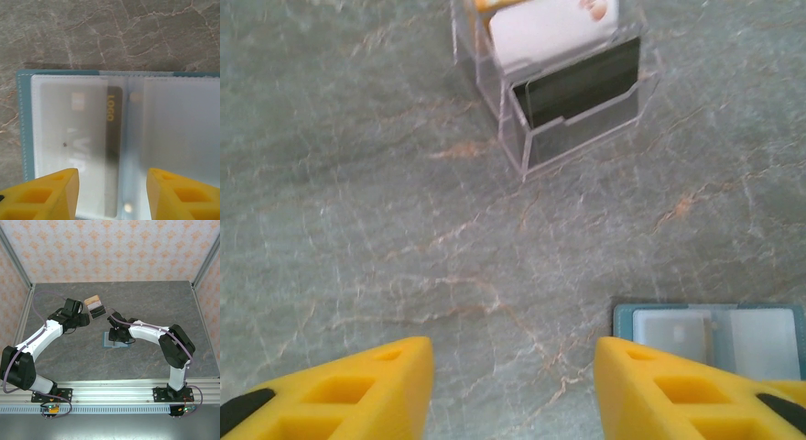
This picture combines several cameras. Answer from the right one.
Give the along-axis distance from the fingertip plane to the holder at pixel column 710, row 339. Report lengths in cm. Answer in a sentence.
Only counting the approach direction, the holder at pixel column 710, row 339 is forward of the fingertip plane by 11.9cm.
State whether the holder at pixel column 710, row 339 appears left or right of the gripper. Answer in a sentence.
From the hand's current position, the holder at pixel column 710, row 339 is to the right.
